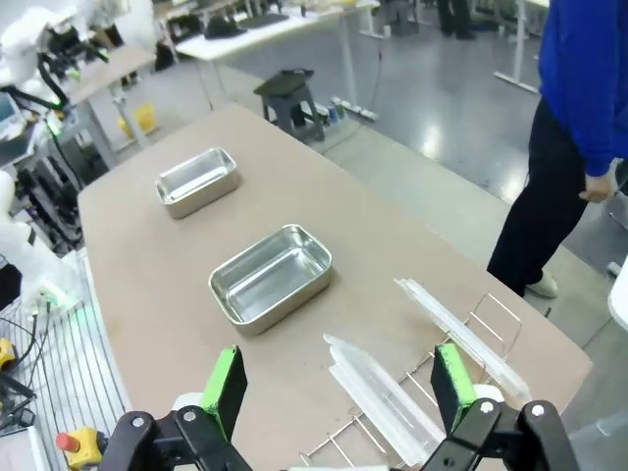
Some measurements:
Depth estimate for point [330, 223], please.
67 cm.
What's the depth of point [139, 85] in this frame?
416 cm.
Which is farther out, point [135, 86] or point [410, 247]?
Point [135, 86].
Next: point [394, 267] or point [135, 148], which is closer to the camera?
Point [394, 267].
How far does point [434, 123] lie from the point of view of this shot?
240 cm.
